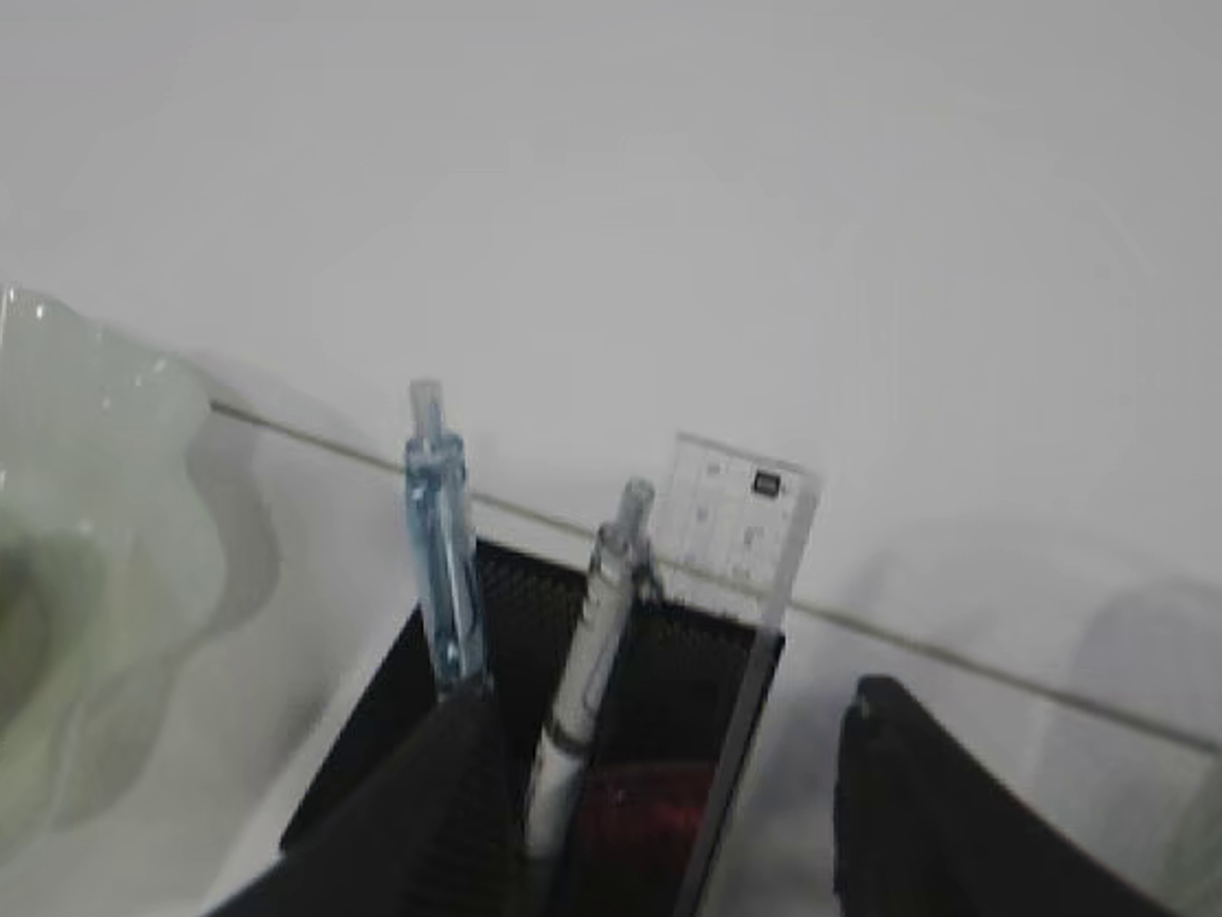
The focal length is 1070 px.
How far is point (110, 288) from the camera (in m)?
0.41
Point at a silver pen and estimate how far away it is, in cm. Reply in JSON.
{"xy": [621, 542], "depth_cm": 20.7}
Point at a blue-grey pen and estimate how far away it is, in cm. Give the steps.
Location: (437, 477)
Edge pixels: (411, 539), (472, 532)
Span in pixels = √((472 - 411)² + (539 - 532)²) = 61 px
Actual span ≈ 1.1 cm
Depth = focal length · actual span / span in pixels = 1070 · 1.1 / 61 = 19.3 cm
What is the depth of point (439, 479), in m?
0.20
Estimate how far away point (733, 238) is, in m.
0.45
